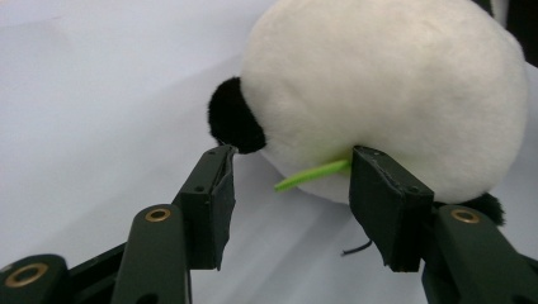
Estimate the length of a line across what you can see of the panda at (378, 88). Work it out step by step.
Real span: about 12.2 cm
Edges: (242, 64), (526, 114)
Apparent span = sqrt((526 - 242)^2 + (114 - 64)^2) = 288 px
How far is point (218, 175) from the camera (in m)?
0.084
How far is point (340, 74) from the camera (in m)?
0.110
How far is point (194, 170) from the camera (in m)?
0.085
